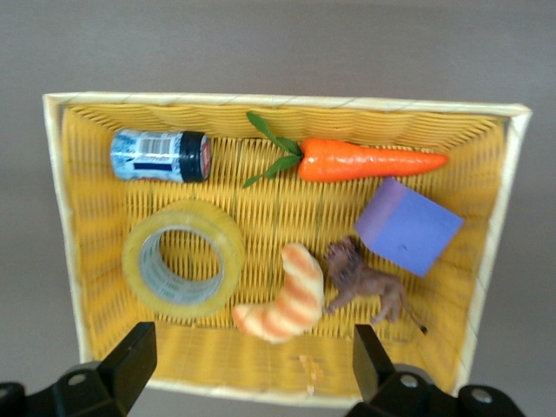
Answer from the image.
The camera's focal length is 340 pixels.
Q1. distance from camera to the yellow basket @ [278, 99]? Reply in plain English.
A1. Estimated at 258 mm.

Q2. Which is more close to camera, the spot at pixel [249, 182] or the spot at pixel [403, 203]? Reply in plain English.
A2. The closer one is the spot at pixel [403, 203].

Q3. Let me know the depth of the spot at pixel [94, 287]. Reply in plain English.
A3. About 335 mm from the camera.

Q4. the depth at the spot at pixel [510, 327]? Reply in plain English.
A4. Somewhere near 376 mm.

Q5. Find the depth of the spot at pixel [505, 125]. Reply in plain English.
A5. Roughly 268 mm from the viewpoint.

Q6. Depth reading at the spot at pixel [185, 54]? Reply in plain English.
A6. Its depth is about 315 mm.

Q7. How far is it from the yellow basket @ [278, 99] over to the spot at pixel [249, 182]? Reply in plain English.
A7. Somewhere around 96 mm.

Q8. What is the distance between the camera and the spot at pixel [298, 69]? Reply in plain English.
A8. Roughly 314 mm.

